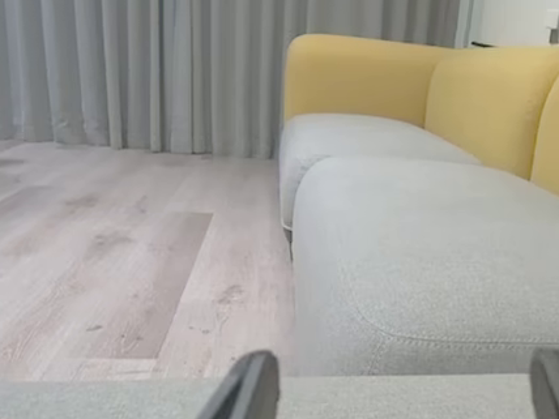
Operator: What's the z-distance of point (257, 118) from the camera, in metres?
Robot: 3.678
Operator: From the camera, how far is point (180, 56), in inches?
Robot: 142.7
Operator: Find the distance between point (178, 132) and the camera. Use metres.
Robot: 3.697
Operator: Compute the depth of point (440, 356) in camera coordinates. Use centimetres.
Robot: 58.7
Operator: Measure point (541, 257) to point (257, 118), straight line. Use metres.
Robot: 3.002
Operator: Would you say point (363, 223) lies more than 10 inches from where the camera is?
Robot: yes
